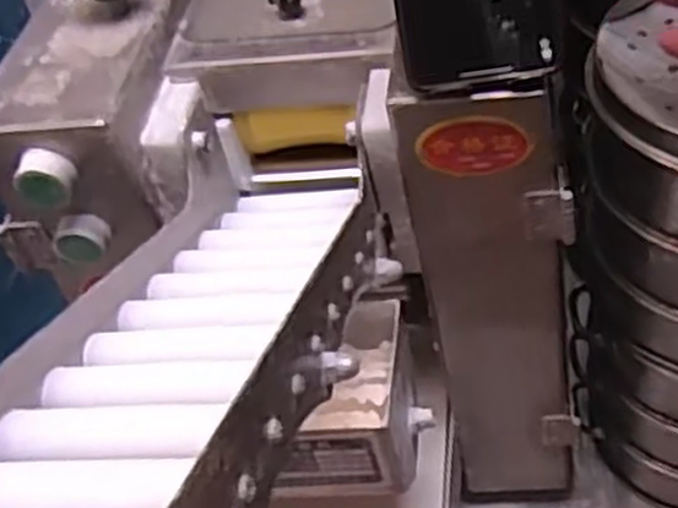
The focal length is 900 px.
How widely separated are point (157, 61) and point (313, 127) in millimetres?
99

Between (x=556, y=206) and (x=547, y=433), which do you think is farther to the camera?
(x=547, y=433)

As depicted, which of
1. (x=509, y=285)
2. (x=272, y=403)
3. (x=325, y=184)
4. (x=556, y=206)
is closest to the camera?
(x=272, y=403)

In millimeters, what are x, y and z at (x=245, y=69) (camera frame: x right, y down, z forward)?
(-52, -109, 540)

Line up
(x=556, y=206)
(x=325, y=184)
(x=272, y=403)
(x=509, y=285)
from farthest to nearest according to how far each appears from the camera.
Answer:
(x=325, y=184)
(x=509, y=285)
(x=556, y=206)
(x=272, y=403)

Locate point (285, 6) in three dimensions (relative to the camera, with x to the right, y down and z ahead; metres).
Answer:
(-0.031, -0.150, 0.550)

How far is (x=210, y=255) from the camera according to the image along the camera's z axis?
503 mm

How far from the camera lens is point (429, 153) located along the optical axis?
46.3 cm

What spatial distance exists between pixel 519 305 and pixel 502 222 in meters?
0.07

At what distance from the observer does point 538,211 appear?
1.571 feet

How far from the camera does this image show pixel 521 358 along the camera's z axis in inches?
22.88

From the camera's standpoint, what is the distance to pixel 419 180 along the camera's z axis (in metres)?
0.48

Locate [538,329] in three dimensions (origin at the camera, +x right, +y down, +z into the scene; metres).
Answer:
(0.125, 0.048, 0.552)

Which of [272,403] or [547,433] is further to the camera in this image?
[547,433]

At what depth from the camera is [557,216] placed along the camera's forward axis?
48.1cm

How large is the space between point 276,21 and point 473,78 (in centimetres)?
17.1

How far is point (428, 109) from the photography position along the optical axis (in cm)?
44.0

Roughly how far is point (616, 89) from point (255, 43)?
213mm

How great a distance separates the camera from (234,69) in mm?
539

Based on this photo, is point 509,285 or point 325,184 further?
point 325,184

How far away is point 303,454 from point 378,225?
0.440 ft

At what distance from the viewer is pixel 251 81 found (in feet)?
1.79

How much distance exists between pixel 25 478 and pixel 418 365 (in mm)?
354
